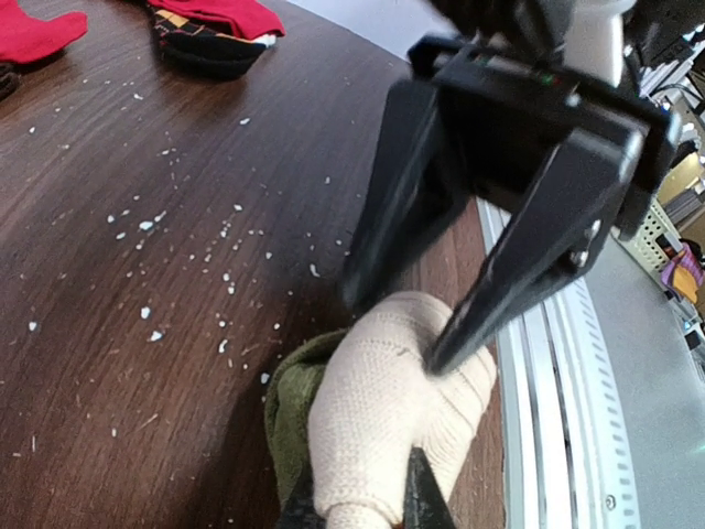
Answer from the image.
Prompt: In pixel coordinates, is x of the metal rail at <556, 375> minus x of the cream sock at <386, 408> positive or negative?
Response: Positive

Prompt: If you cut the photo in half but wanted to keep the metal rail at <556, 375>, which half would you throw away, right or left?
Response: Left

